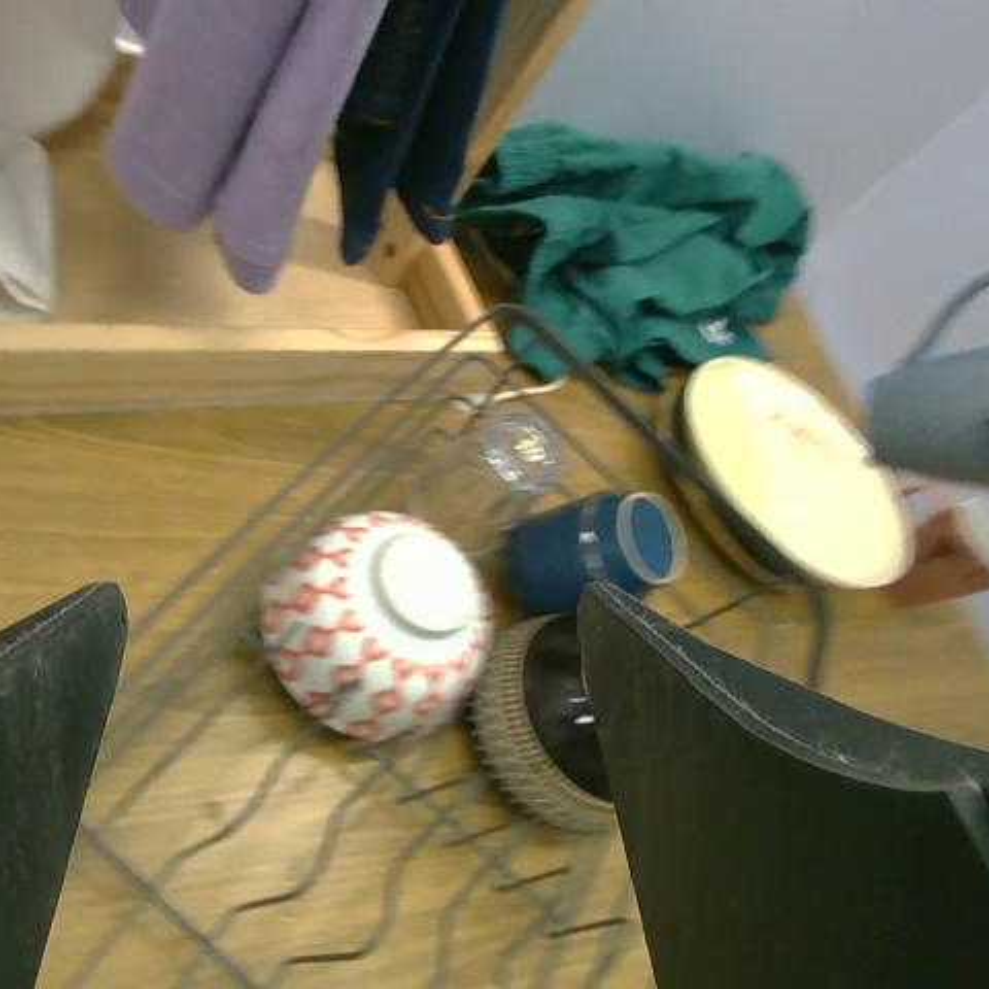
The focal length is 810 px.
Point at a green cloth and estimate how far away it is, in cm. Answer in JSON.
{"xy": [652, 252], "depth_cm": 64.4}
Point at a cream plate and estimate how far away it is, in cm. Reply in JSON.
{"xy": [783, 454], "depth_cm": 62.1}
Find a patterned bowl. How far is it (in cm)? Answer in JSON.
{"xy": [376, 623], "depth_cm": 35.2}
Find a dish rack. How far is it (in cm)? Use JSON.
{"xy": [262, 849], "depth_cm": 35.3}
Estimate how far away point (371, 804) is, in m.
0.386
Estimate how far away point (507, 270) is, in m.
0.654
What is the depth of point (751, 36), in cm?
68.3
